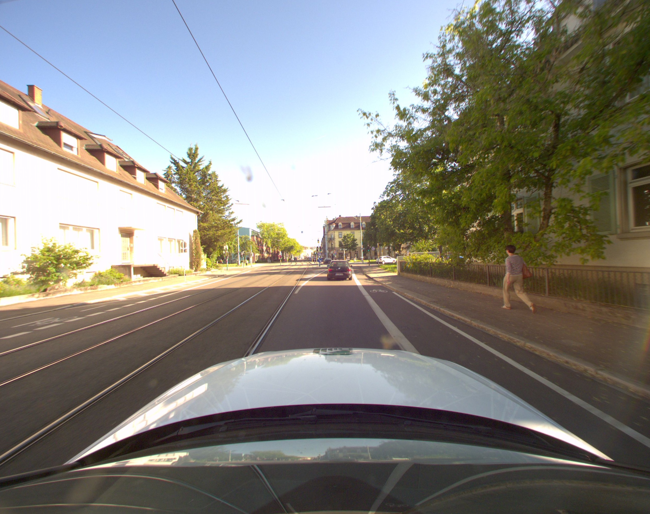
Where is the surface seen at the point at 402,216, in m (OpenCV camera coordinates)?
(8.23, -4.40, 27.57)

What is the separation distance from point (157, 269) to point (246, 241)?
5880cm

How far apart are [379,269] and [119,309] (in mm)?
21753

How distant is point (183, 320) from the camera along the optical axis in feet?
20.6

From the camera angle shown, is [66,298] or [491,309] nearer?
[491,309]

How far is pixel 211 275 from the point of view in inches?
1008

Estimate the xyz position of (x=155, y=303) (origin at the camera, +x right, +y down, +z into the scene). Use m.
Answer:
(-6.69, 1.80, 9.35)

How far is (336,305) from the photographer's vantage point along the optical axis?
7724 mm

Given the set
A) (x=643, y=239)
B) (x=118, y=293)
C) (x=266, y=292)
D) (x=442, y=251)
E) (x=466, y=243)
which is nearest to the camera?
(x=643, y=239)

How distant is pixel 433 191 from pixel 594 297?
447 cm

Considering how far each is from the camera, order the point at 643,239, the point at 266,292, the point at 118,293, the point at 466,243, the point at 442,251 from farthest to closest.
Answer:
the point at 118,293 → the point at 442,251 → the point at 266,292 → the point at 466,243 → the point at 643,239

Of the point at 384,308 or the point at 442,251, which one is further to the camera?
the point at 442,251

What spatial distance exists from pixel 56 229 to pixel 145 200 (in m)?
8.11

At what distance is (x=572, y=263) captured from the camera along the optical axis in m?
7.89

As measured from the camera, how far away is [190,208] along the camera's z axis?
27.8m

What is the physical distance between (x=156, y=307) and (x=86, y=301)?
198 inches

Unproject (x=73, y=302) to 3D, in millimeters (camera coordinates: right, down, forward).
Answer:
(-10950, 1998, 10418)

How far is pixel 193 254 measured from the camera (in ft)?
91.7

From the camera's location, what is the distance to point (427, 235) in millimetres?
24858

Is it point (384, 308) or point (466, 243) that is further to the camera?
point (466, 243)

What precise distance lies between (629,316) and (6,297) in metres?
19.6

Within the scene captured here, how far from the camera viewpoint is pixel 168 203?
24.3 m

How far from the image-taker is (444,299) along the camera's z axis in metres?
8.07
